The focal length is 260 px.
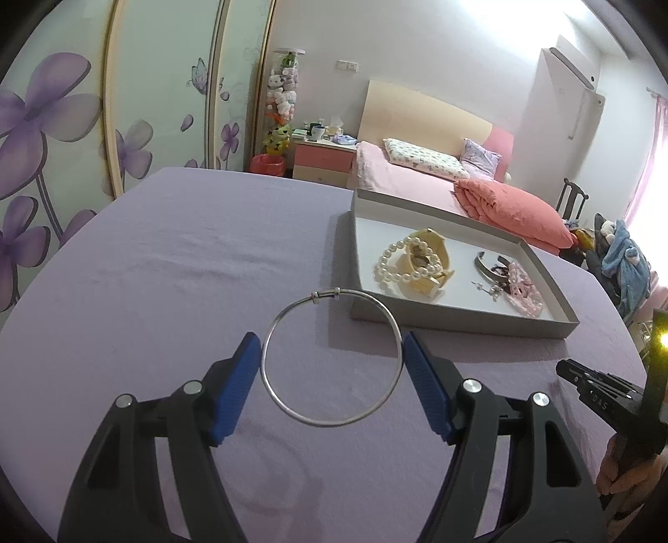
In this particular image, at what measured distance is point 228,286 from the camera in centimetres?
21.7

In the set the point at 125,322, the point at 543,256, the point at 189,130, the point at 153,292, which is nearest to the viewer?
the point at 125,322

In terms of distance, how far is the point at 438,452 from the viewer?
0.136 metres

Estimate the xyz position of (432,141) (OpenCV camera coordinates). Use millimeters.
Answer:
(852, -1128, 1881)

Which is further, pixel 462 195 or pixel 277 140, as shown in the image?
pixel 277 140

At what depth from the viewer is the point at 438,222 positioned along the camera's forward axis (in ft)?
1.193

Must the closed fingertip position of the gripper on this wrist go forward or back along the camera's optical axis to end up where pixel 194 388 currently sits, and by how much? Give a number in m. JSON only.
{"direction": "back", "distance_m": 0.062}

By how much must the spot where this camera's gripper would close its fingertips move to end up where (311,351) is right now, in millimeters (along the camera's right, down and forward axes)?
(-16, 24, 56)

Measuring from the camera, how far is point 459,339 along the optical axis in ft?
0.717

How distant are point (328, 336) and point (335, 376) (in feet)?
0.119

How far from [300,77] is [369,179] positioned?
1.188 m

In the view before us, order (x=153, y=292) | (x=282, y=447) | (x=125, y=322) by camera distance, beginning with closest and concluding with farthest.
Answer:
(x=282, y=447) → (x=125, y=322) → (x=153, y=292)

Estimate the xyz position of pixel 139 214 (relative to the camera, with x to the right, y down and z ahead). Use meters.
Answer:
(-0.269, -0.081, 0.274)

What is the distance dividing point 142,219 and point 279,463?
322 mm

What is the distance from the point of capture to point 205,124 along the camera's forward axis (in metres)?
1.110

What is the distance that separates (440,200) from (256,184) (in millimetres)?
1231

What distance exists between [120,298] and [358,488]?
0.246 m

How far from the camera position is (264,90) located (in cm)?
159.7

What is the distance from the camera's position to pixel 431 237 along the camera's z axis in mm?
282

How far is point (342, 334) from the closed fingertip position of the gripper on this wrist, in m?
0.075

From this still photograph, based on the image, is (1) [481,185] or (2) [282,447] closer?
(2) [282,447]

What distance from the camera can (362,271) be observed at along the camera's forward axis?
0.869ft

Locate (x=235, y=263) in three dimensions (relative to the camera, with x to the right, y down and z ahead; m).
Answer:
(-0.096, -0.009, 0.241)

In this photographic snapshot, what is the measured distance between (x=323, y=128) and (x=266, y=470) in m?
2.026

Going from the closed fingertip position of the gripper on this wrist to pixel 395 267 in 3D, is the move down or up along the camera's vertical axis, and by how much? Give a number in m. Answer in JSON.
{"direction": "up", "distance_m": 0.041}

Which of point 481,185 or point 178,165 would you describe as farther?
point 481,185

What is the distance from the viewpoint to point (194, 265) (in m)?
0.227
